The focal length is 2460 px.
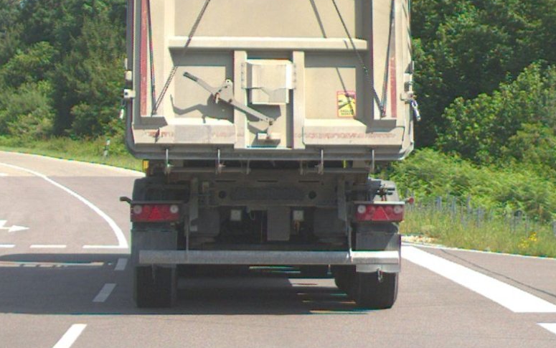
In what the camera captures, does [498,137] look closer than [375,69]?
No

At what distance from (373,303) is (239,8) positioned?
3.65m

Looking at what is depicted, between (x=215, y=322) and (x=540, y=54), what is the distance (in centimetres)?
5126

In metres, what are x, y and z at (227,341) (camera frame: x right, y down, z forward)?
(-0.40, 1.29, 19.04)

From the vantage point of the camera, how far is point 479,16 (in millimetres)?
76991

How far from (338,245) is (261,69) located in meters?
2.98

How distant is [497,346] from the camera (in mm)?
18553

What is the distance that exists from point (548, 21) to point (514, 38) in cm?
339

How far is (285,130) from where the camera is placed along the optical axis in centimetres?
2107

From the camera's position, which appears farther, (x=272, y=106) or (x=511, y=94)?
(x=511, y=94)

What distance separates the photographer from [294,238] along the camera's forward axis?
78.5ft

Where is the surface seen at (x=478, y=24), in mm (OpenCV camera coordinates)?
(6118, -4545, 75050)

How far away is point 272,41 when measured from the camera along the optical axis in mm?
21277

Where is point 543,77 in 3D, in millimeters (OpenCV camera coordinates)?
(7110, -2573, 65683)

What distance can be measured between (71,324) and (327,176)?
2.60 m

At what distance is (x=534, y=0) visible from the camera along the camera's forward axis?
3027 inches

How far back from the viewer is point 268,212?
2178 centimetres

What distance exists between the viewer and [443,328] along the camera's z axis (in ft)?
66.2

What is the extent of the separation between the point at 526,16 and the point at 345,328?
53863 millimetres

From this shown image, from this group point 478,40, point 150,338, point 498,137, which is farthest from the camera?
point 478,40

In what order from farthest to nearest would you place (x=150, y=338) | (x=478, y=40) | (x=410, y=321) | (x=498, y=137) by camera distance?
(x=478, y=40), (x=498, y=137), (x=410, y=321), (x=150, y=338)

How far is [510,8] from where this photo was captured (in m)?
73.0
